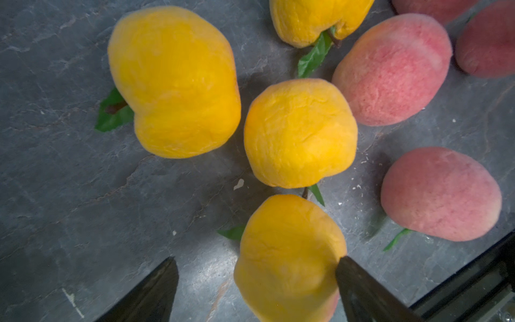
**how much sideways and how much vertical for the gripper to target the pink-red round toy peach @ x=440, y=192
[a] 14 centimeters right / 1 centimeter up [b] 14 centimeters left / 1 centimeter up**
[a] 14 centimeters right / 1 centimeter up

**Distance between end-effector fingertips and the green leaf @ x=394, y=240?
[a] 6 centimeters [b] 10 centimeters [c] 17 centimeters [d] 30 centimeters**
[c] 17 centimeters

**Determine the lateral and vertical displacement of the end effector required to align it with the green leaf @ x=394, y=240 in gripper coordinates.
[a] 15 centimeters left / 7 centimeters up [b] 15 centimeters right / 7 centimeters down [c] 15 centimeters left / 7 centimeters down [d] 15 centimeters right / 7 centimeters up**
[b] 15 centimeters right / 7 centimeters down

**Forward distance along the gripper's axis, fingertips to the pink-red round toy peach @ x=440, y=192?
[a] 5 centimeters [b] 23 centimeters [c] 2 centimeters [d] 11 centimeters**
[a] 5 centimeters

